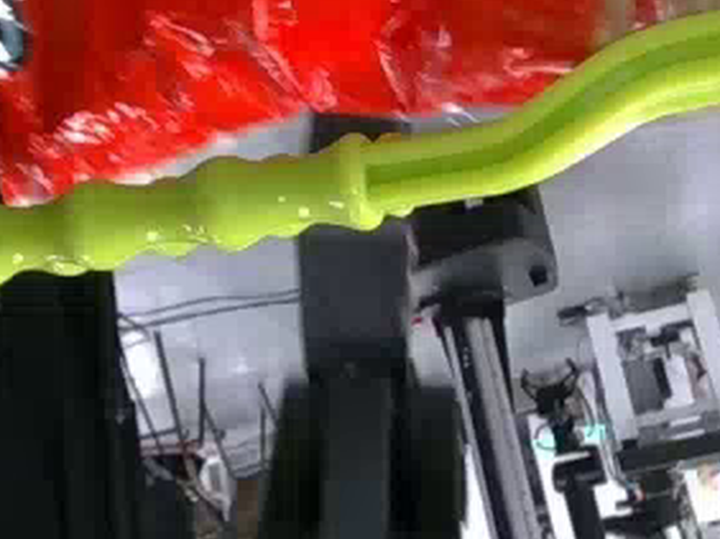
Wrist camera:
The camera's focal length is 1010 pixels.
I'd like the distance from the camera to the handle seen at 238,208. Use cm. 13.7 cm
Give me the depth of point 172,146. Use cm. 20.3 cm
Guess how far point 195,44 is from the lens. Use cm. 18.6 cm
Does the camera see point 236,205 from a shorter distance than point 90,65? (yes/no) yes
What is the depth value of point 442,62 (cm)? 18.5 cm
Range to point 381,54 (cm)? 18.7 cm
